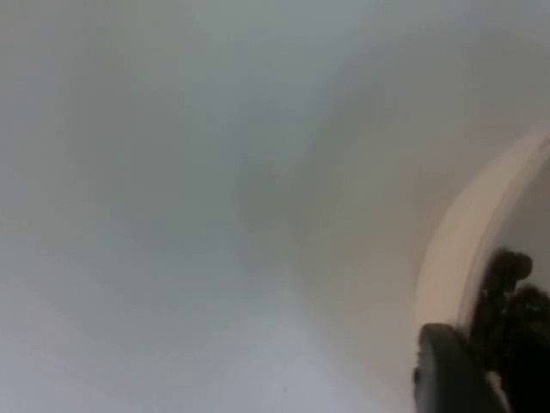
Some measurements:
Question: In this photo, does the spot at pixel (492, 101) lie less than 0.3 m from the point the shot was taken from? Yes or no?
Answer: yes

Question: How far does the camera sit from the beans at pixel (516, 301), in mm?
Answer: The depth of the beans at pixel (516, 301) is 194 mm.

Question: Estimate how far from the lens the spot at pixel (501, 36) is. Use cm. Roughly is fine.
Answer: The spot at pixel (501, 36) has a depth from the camera of 19 cm.

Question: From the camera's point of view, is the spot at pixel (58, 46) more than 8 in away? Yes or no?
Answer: no

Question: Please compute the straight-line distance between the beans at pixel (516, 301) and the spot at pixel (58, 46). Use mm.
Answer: The vector from the beans at pixel (516, 301) to the spot at pixel (58, 46) has a length of 176 mm.

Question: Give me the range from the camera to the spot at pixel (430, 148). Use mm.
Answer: Along the camera's viewing axis, the spot at pixel (430, 148) is 185 mm out.

